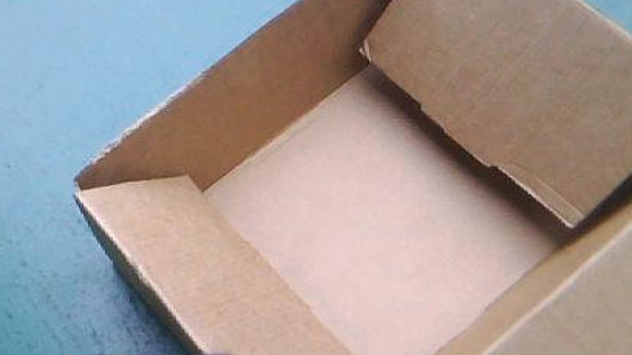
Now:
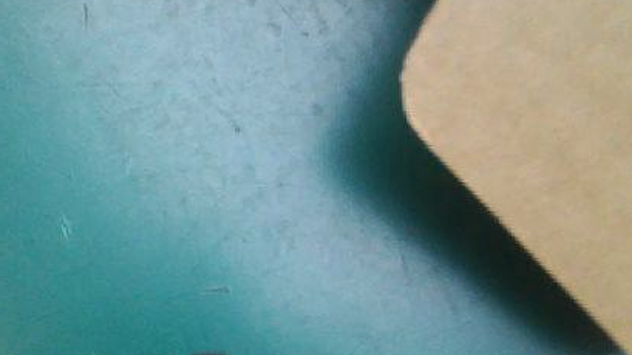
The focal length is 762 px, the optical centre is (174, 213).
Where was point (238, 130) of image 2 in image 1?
out of view
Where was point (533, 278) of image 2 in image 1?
out of view
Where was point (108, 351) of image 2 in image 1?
out of view
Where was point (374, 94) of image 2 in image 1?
out of view
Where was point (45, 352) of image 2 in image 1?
out of view
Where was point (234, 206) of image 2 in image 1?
out of view
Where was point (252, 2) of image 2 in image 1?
out of view
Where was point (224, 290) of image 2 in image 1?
out of view
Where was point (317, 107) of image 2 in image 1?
out of view
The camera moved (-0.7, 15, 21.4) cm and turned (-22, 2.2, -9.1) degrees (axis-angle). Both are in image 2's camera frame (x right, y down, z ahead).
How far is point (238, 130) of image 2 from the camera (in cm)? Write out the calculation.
In image 1: out of view, so can't triangulate
Depth by eye ≈ 24.4 cm
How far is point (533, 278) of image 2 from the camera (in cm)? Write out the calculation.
In image 1: out of view, so can't triangulate
Depth by eye ≈ 23.7 cm
